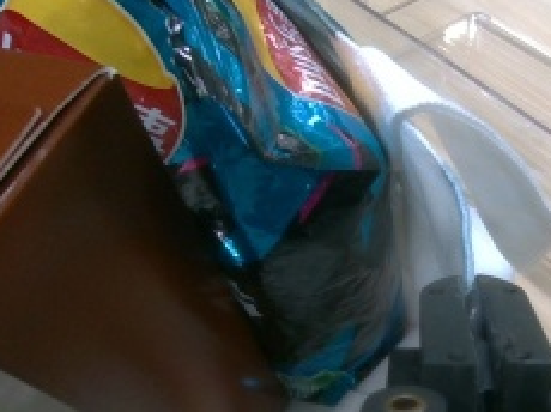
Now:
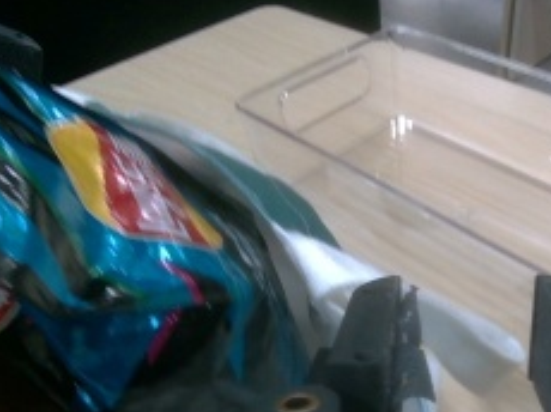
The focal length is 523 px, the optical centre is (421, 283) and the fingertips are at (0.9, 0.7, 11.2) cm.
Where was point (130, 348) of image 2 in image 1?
[287, 204]
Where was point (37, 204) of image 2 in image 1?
[240, 50]
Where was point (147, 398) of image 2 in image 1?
[292, 255]
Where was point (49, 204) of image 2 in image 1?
[245, 52]
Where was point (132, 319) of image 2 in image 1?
[296, 176]
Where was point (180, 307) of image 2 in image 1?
[342, 170]
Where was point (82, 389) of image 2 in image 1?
[237, 238]
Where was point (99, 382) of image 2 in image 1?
[254, 233]
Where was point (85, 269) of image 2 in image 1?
[275, 117]
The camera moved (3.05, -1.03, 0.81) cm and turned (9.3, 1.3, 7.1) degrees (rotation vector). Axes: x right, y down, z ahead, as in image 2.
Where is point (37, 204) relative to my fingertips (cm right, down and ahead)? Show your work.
In image 1: (240, 50)
Lens distortion: small
Corrected for the turn = (240, 50) rotated by (-9.3, -1.3, -7.1) degrees = (215, 167)
Shift in x = 215 - 37 = 178 px
Pixels from centre = 215 - 421 = -206 px
Depth = (focal length * move right - pixels from centre * move ahead) / shift = (523 * 3.05 - (-206) * 0.81) / 178 = (1595.15 - (-166.86)) / 178 = 1762.01 / 178 = 9.9 cm
Right of the camera = (x - centre x) * depth / focal length = (37 - 421) * 9.9 / 523 = -7.3 cm
Down from the camera = (y - centre y) * depth / focal length = (204 - 283) * 9.9 / 523 = -1.5 cm
Offset = (right, down, depth) - fingertips = (-7.3, -1.5, 9.9) - (0.9, 0.7, 11.2) = (-8.2, -2.2, -1.3) cm
If I closed now, would that point be between the fingertips? no
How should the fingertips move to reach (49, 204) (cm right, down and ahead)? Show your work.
In image 1: (245, 52)
Lens distortion: small
Corrected for the turn = (245, 52) rotated by (-9.3, -1.3, -7.1) degrees = (220, 168)
Shift in x = 220 - 49 = 171 px
Pixels from centre = 220 - 421 = -201 px
Depth = (focal length * move right - pixels from centre * move ahead) / shift = (523 * 3.05 - (-201) * 0.81) / 171 = (1595.15 - (-162.81)) / 171 = 1757.96 / 171 = 10.3 cm
Right of the camera = (x - centre x) * depth / focal length = (49 - 421) * 10.3 / 523 = -7.3 cm
Down from the camera = (y - centre y) * depth / focal length = (204 - 283) * 10.3 / 523 = -1.6 cm
Offset = (right, down, depth) - fingertips = (-7.3, -1.6, 10.3) - (0.9, 0.7, 11.2) = (-8.2, -2.3, -0.9) cm
If I closed now, would that point be between the fingertips? no
